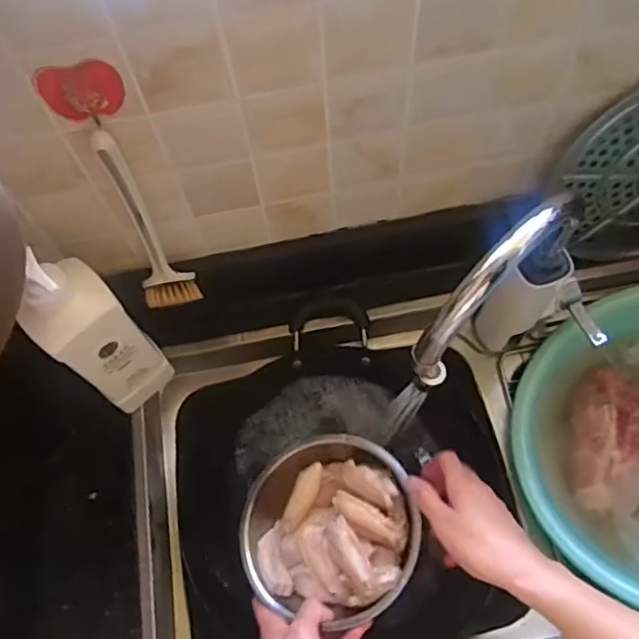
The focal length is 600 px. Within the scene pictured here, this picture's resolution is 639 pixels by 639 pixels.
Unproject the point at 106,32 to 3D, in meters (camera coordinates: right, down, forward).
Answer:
(-0.152, -0.206, 0.429)

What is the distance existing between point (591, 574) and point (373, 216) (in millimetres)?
441

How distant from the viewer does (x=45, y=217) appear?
583 millimetres

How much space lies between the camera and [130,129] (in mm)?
510

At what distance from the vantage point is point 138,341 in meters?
0.64

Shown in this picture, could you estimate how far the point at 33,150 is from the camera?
1.661ft

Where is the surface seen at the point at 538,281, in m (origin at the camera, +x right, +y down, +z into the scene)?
(0.216, -0.038, 0.594)

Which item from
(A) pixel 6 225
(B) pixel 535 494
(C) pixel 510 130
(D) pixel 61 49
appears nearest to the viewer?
(A) pixel 6 225

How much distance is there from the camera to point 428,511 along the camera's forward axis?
1.746 ft

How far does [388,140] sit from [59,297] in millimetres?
341

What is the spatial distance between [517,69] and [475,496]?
378mm

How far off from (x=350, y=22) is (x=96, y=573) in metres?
0.64

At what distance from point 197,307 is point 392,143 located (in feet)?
1.03

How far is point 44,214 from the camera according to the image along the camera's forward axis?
57.8cm

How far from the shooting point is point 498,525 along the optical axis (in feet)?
1.66

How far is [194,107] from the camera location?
19.84 inches

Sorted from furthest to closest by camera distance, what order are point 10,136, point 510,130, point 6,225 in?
point 510,130, point 10,136, point 6,225

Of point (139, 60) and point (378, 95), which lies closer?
point (139, 60)

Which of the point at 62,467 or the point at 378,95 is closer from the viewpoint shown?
the point at 378,95

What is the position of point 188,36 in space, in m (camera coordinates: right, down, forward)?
(-0.098, -0.211, 0.446)

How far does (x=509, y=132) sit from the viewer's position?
60.6 centimetres

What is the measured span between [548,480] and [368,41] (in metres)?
0.53

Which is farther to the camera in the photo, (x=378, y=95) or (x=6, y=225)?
(x=378, y=95)
